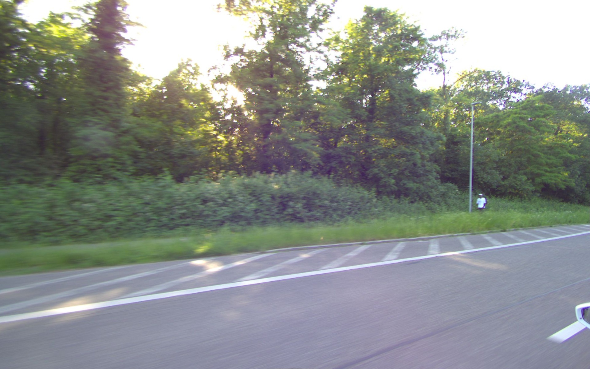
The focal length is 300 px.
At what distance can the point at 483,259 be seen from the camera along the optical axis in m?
7.34

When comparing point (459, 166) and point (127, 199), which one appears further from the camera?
point (459, 166)

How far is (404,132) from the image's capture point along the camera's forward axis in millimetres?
20817

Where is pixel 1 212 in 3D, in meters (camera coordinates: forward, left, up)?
(9.58, 9.36, -0.77)

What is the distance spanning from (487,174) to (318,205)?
21135 mm

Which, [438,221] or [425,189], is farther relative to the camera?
[425,189]

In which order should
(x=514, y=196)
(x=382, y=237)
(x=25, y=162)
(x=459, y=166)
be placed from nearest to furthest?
1. (x=382, y=237)
2. (x=25, y=162)
3. (x=459, y=166)
4. (x=514, y=196)

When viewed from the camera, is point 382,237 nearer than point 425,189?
Yes

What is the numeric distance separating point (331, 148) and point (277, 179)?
9.49 meters

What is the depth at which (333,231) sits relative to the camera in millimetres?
10741

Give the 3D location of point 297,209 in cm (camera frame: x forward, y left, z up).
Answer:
(1429, -3, -103)

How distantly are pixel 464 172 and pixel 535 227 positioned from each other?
511 inches

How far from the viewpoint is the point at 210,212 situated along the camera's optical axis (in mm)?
12396

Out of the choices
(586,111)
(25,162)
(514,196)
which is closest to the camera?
(25,162)

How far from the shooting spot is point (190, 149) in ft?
58.4

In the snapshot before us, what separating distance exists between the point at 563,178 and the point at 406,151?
75.9 feet

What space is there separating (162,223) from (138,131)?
582 centimetres

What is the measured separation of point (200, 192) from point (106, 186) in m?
3.96

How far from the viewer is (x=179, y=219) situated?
11.9 metres

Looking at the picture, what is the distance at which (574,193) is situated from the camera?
3803 centimetres

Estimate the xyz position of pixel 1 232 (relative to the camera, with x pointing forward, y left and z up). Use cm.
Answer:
(883, 864, -129)

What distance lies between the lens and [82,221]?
9.96 meters

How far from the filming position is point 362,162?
2345cm
